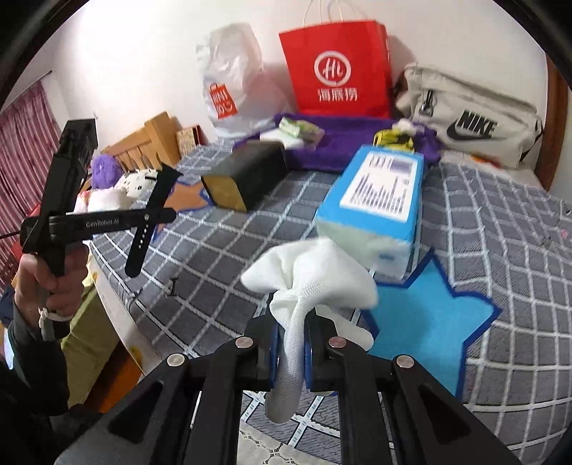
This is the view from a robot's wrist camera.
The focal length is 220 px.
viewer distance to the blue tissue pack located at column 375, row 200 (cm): 19.1
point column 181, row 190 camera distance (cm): 42.0
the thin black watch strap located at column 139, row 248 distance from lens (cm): 20.6
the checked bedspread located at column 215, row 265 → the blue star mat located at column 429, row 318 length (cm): 23.8
